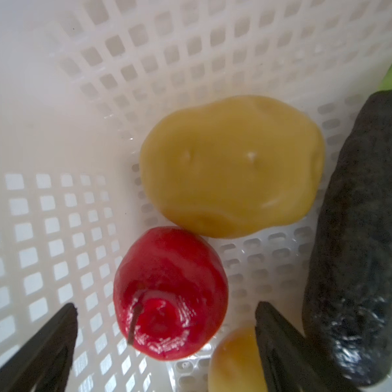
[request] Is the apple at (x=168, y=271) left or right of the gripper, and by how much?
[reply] 0.2 cm right
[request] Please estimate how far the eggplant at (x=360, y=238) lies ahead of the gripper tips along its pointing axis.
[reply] approximately 2.0 cm
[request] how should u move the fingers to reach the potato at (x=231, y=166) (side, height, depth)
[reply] 3.0 cm right / 5.3 cm up / 2.8 cm forward
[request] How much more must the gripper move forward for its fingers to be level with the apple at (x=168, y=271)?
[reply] approximately 1.3 cm
